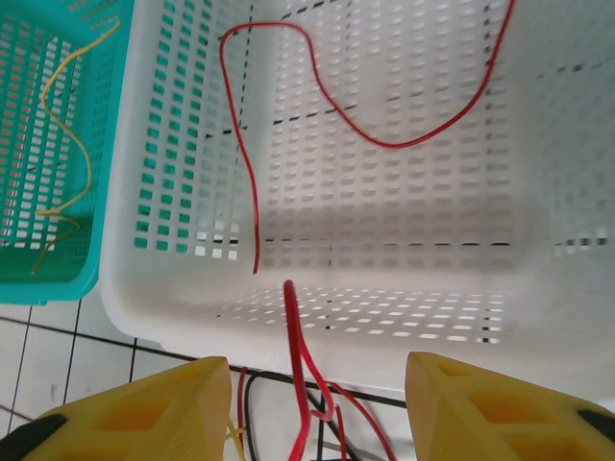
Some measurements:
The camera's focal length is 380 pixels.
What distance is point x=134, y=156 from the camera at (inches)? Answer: around 9.4 inches
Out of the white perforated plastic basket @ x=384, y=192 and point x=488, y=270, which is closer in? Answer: point x=488, y=270
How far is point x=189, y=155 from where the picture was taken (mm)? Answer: around 269 millimeters
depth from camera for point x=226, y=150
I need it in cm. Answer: around 29.4 centimeters
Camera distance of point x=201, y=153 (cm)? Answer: around 27.7 centimeters
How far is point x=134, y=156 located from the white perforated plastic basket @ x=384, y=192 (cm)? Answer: around 16.4 centimeters
